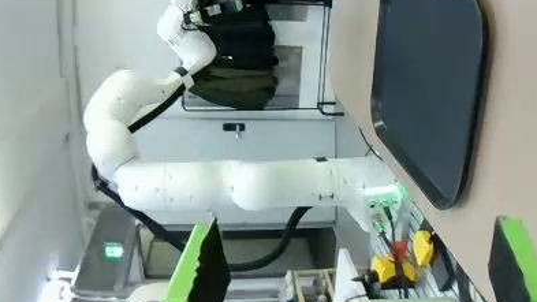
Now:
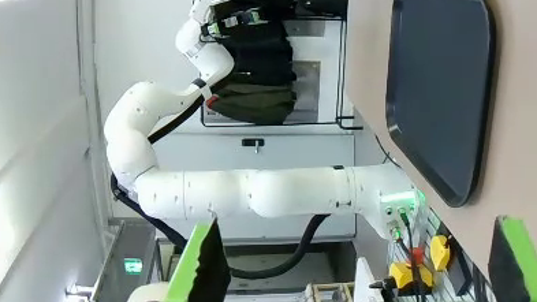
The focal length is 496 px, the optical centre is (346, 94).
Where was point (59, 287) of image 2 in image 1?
[40, 273]
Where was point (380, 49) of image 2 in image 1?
[366, 42]
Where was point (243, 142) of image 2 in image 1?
[224, 127]
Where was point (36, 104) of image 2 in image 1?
[16, 88]
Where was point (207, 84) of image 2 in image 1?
[188, 72]
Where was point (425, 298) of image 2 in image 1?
[408, 292]
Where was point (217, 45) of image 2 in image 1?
[200, 33]
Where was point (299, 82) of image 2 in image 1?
[281, 67]
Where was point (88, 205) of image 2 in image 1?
[68, 189]
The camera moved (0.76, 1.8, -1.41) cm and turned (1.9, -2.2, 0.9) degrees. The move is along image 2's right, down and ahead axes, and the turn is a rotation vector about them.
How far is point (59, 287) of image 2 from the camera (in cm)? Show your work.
Same point in image 1: (40, 273)
Lens distortion: too large to triangulate
Depth ~ 315.4 cm
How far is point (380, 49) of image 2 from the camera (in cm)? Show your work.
Same point in image 1: (366, 42)
Lens distortion: small
With the camera's turn undone = (366, 42) rotated by (-1.9, 2.2, -0.9) degrees = (384, 58)
Shift in y = 58 - 49 = 9 px, too small to triangulate
Depth ~ 94.3 cm
